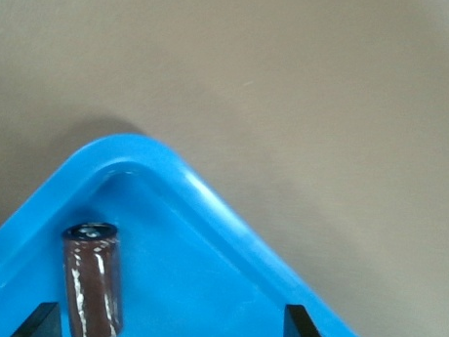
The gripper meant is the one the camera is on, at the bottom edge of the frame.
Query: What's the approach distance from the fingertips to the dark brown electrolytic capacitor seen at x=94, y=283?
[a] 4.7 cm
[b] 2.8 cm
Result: b
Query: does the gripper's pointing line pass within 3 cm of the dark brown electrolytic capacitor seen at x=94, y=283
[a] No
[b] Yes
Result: a
